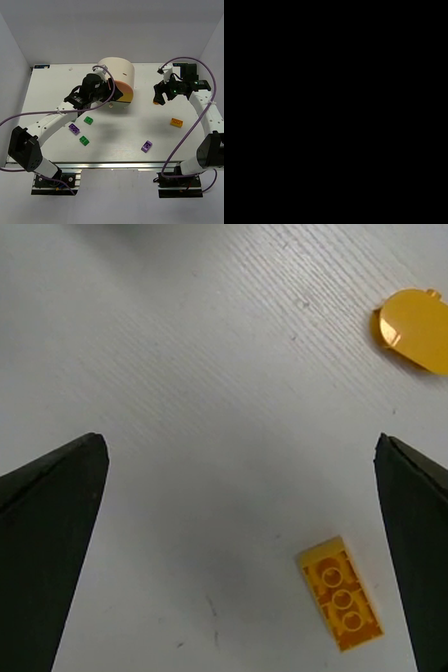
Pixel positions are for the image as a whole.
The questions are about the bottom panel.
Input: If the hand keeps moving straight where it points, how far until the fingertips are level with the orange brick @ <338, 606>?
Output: About 0.6in.
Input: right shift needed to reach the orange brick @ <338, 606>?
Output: yes
